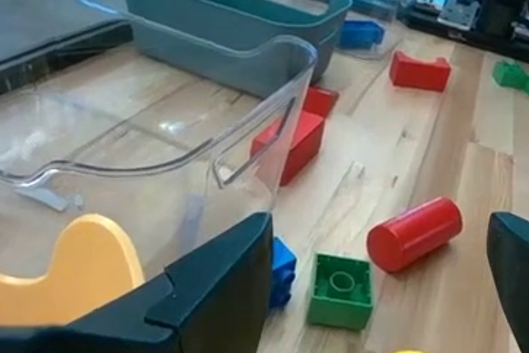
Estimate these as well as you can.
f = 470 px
narrower than 20 millimetres, the green brick? -> no
What's farther from the viewpoint: the red cylinder or the green brick? -> red cylinder
